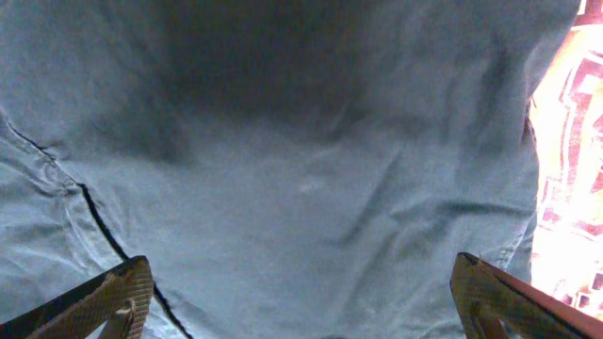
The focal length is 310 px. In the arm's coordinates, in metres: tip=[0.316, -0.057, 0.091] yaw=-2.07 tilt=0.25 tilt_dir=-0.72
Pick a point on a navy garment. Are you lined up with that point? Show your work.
Navy garment: at (285, 140)
Where the gripper would land: (290, 192)
Offset right in the picture: about -0.002 m
Offset up in the picture: about 0.033 m
Picture right, in the arm's axes = (cos(yaw), sin(yaw)) = (cos(-2.07), sin(-2.07)) = (-0.479, -0.878)
Picture up, in the arm's axes = (-sin(yaw), cos(yaw)) = (0.878, -0.479)
Move = offset right * picture right + offset up * picture up = -0.002 * (-0.479, -0.878) + 0.033 * (0.878, -0.479) = (0.030, -0.014) m
Target = tip + move = (0.316, -0.057) + (0.030, -0.014) = (0.346, -0.071) m
Distance to move = sqrt(0.030^2 + (-0.014)^2) = 0.033 m
Lined up (within 0.02 m)? 0.033 >= 0.02, so no
